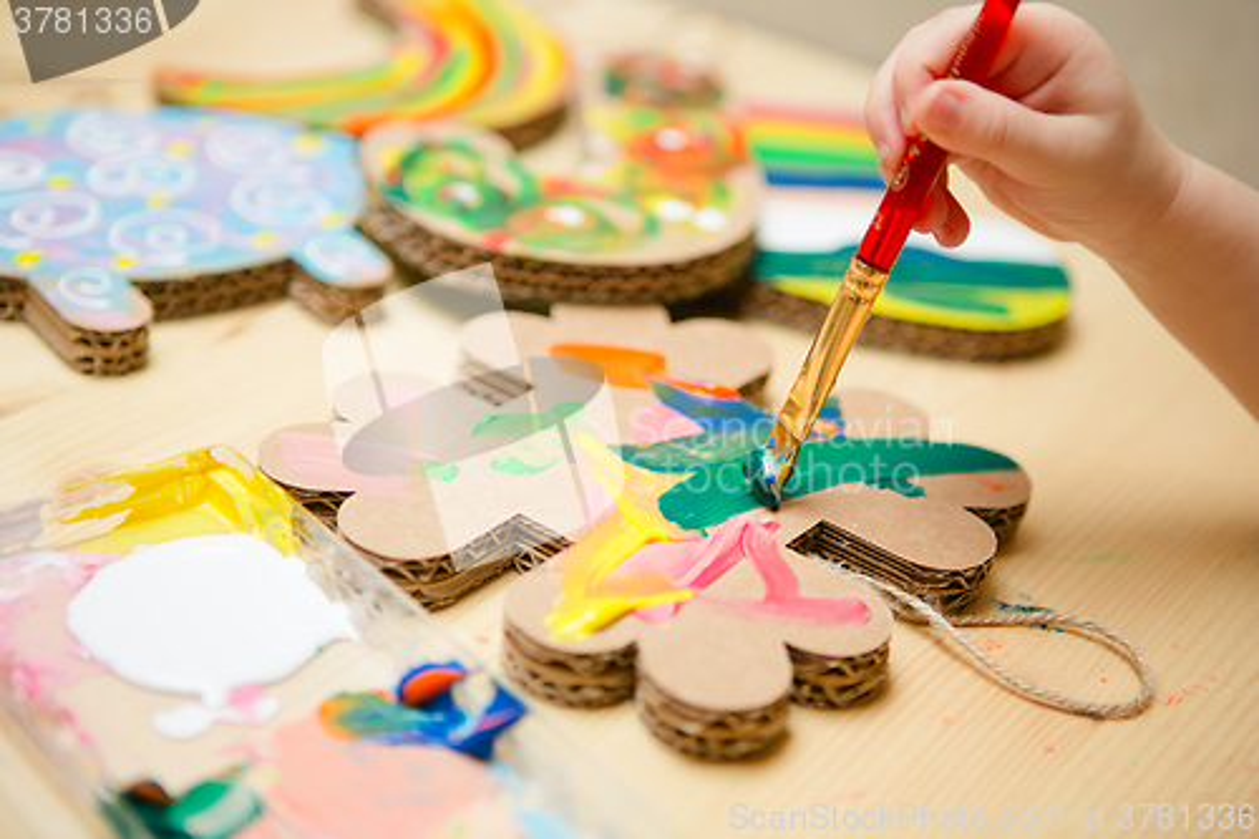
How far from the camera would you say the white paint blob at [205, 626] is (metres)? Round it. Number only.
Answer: 0.41
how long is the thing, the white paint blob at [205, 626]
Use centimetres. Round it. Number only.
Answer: 7
